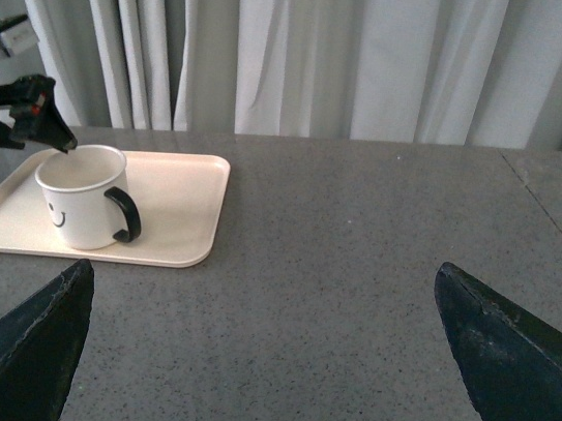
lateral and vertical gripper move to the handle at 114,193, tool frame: Left: 12.9 cm and down: 15.5 cm.
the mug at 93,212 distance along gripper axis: 28.0 cm.
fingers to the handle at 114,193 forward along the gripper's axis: 28.4 cm.
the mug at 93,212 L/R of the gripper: Left.
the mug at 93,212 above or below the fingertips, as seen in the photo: Above.
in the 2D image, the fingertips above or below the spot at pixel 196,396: Above.
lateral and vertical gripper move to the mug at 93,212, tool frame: Left: 15.3 cm and down: 17.5 cm.
